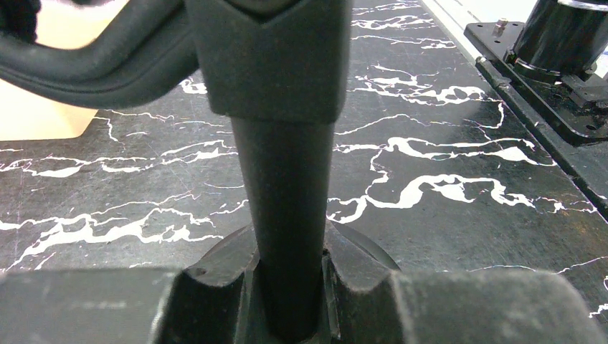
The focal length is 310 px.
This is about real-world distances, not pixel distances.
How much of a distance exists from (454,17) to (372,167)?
285mm

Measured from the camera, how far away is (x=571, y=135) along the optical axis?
22.2 centimetres

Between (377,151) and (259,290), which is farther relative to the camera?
(377,151)

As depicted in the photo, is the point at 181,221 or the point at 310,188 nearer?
the point at 310,188

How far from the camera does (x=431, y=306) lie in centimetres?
3.5

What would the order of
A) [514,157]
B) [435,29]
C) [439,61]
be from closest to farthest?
[514,157], [439,61], [435,29]

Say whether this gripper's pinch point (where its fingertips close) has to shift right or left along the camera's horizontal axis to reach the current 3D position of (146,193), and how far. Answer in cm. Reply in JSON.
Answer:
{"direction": "left", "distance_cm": 9.5}

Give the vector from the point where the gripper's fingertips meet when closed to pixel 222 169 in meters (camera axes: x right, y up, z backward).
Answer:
(-0.049, 0.022, -0.062)

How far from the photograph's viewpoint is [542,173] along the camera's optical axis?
0.202 metres

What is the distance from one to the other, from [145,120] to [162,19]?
9.00 inches

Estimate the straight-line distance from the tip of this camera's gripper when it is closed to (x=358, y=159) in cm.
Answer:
8.4

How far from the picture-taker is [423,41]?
13.11 inches

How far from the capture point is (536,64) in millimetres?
266

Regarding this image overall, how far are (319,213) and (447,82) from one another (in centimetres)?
26.3

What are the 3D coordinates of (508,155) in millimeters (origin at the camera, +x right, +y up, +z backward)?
(147, 14, -215)

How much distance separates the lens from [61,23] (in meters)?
0.227

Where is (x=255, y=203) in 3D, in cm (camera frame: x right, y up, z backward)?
(-0.9, -0.6, -6.5)

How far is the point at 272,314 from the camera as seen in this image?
94 millimetres

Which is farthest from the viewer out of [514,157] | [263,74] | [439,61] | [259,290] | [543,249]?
[439,61]

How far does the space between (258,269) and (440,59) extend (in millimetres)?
301

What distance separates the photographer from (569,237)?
6.70 inches

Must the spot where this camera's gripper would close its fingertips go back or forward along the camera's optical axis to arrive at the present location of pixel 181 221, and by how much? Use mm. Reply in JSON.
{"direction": "forward", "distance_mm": 33}

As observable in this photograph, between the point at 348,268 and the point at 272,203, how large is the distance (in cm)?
2.7

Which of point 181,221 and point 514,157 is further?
point 514,157

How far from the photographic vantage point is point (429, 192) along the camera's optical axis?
19.4 cm

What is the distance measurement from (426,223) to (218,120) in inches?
6.68

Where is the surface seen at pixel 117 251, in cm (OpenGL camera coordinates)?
(-10.0, -4.2, -17.0)
